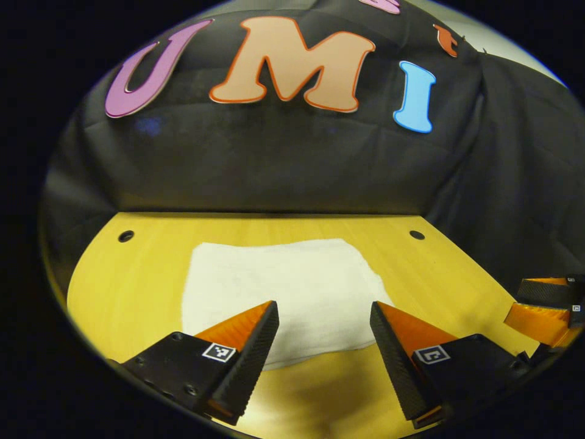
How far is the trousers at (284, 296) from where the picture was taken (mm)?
roughly 298 mm
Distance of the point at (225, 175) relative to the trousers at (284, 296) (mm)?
roughly 316 mm
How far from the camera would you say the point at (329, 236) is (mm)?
roughly 459 mm
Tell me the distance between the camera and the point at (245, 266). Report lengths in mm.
roughly 353 mm
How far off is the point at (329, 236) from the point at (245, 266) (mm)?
roughly 215 mm
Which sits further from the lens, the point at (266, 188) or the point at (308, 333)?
the point at (266, 188)
